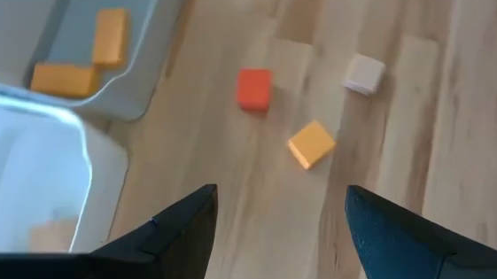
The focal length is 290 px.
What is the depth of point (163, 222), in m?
0.07
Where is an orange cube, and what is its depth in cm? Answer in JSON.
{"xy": [311, 143], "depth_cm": 24.8}
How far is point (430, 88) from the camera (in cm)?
28.3
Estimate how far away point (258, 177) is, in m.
0.28
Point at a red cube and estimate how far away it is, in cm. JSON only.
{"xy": [254, 88], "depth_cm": 26.0}
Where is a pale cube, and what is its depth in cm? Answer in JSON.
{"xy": [364, 73], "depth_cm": 27.3}
